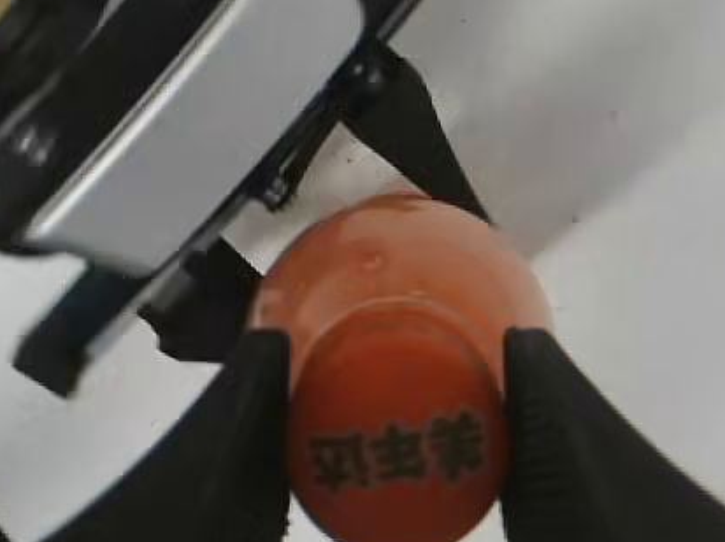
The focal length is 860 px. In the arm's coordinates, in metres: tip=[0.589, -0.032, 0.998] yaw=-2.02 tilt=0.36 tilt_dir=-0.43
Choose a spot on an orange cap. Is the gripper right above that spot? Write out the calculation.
Orange cap: pixel (395, 442)
Where the gripper would land: (399, 399)
Error right in the image ≈ -0.001 m
Error up in the image ≈ 0.000 m
Image right, in the arm's axes = (cos(yaw), sin(yaw)) = (cos(-2.02), sin(-2.02)) = (-0.434, -0.901)
Image up, in the arm's axes = (-sin(yaw), cos(yaw)) = (0.901, -0.434)
Move = error right × image right + error up × image up = -0.001 × (-0.434, -0.901) + 0.000 × (0.901, -0.434) = (0.000, 0.001) m
Target = tip + move = (0.589, -0.032) + (0.000, 0.001) = (0.589, -0.031) m
Distance to move = √(0.000² + 0.001²) = 0.001 m
Lined up (within 0.02 m)? 0.001 < 0.02, so yes
